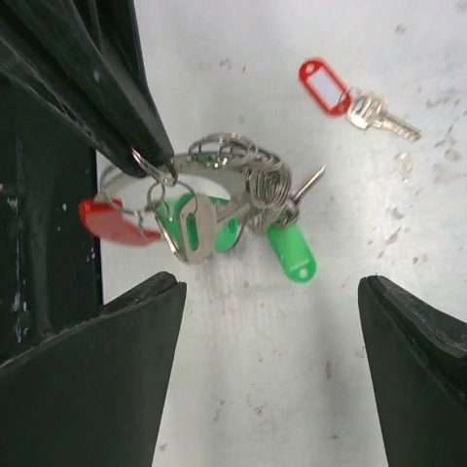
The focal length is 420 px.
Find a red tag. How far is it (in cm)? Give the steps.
Position in the image: (321, 82)
Edge pixels: (304, 62), (346, 111)
Span in pixels = √((346 − 304)² + (111 − 62)²) = 65 px
Actual span ≈ 4.9 cm
Distance = focal length × actual span ÷ span in pixels = 420 × 4.9 ÷ 65 = 31.7 cm
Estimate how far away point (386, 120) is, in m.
0.297
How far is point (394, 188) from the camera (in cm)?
29.0
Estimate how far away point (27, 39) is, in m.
0.109
